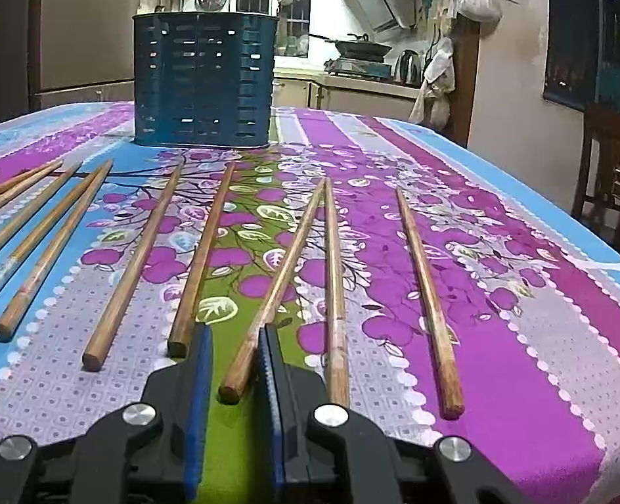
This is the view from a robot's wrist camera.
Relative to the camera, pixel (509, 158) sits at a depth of 61.3 in.
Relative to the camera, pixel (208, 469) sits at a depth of 3.5 in.
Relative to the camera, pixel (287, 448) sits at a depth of 2.9 in.
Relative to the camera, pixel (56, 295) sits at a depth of 5.5 in.
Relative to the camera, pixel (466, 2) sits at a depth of 49.1 in.
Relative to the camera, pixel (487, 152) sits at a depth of 60.6 in.
